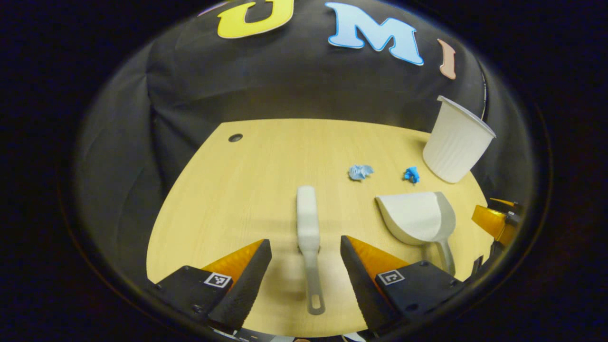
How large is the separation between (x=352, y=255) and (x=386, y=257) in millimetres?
30

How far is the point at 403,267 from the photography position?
0.06 meters

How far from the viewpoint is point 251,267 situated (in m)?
0.09

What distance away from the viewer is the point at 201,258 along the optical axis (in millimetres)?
182

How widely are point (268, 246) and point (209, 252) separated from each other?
17.0 cm

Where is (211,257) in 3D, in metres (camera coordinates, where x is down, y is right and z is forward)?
(0.171, -0.164, 0.187)

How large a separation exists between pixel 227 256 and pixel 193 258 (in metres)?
0.20

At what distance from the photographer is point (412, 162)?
1.092ft

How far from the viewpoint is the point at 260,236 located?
0.23m

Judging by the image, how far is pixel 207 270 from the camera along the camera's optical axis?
0.224ft

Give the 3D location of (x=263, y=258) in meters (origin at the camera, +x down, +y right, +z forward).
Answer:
(0.090, -0.037, 0.113)

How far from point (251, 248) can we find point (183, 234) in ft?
0.77

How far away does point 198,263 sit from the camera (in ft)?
0.57

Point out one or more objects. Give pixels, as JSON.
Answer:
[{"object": "desk", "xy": [266, 161]}]

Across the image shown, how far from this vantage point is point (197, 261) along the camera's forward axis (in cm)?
17.5
